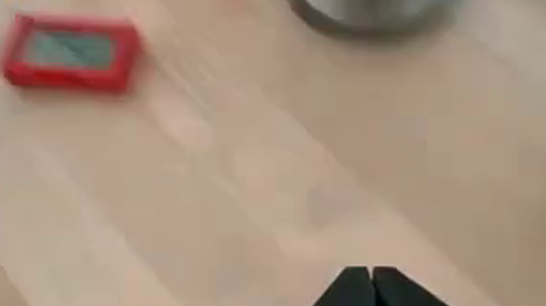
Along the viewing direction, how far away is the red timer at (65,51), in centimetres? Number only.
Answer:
30.2
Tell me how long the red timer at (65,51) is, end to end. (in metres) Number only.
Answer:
0.066
